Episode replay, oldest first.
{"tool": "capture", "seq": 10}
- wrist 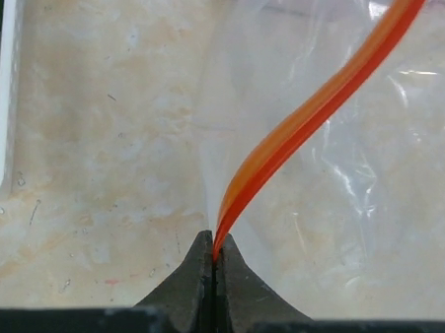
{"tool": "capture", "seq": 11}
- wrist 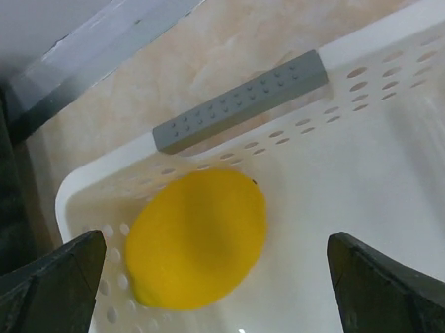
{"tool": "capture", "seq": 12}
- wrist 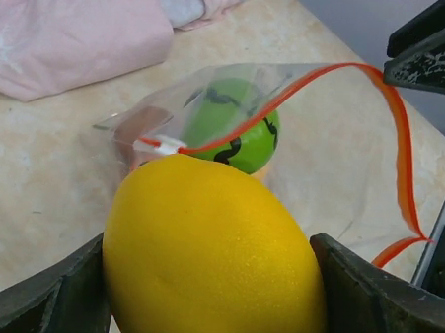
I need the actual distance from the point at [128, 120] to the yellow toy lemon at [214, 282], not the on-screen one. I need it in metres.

roughly 0.315 metres

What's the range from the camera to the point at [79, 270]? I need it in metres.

roughly 0.104 metres

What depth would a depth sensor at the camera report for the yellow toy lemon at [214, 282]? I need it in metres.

roughly 0.098 metres

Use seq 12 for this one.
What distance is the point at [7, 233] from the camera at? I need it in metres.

roughly 0.324 metres

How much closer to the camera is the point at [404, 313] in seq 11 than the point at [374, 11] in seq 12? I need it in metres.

0.550 metres

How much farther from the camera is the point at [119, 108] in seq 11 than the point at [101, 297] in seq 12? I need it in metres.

0.166 metres

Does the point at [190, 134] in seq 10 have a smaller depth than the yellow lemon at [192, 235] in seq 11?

nope

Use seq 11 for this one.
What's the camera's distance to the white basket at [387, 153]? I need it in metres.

roughly 0.217 metres

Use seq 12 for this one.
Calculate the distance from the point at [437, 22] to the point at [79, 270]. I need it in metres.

roughly 0.207 metres

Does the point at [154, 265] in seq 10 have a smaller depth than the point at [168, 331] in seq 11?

nope

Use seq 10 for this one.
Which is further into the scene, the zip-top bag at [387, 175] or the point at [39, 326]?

the zip-top bag at [387, 175]

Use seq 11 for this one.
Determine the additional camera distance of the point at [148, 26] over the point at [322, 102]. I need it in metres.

roughly 0.108 metres

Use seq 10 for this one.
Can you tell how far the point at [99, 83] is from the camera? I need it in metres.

roughly 0.302 metres

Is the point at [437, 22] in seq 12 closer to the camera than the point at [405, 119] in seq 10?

yep

